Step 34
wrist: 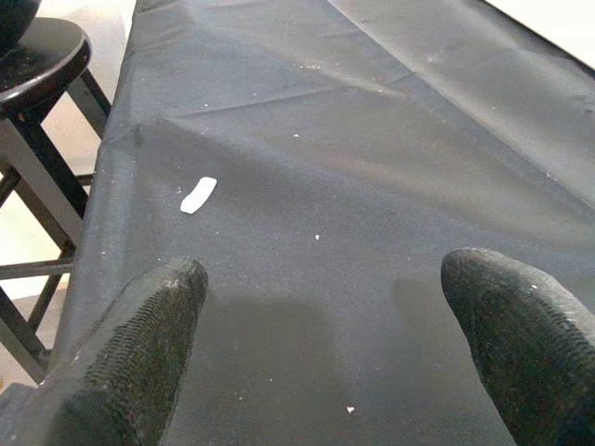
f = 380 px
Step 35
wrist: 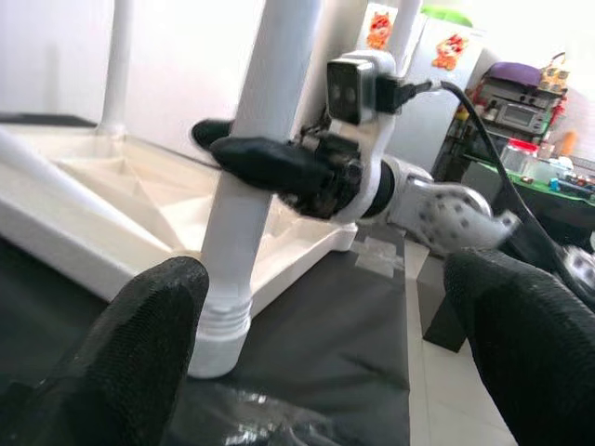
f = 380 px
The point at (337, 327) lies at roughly 0.379 metres from the camera.
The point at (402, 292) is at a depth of 0.507 metres.
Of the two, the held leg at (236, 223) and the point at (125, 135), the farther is the point at (125, 135).
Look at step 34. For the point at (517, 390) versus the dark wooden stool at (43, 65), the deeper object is the dark wooden stool at (43, 65).
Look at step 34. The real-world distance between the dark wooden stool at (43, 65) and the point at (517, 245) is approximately 0.456 metres.
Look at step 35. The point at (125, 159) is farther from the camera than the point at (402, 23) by 0.104 metres.
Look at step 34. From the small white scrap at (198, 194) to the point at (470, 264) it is 0.125 metres.
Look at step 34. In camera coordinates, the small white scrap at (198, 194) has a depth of 0.177 metres.
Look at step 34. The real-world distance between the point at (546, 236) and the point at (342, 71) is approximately 0.169 metres.
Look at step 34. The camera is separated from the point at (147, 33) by 0.319 metres.
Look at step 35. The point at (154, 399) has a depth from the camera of 0.069 metres.
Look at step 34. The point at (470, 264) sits 0.091 metres from the camera.
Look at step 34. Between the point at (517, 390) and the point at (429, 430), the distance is 0.038 metres.
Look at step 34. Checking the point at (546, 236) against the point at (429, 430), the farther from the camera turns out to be the point at (546, 236).
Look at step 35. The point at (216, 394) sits 0.256 metres from the camera.
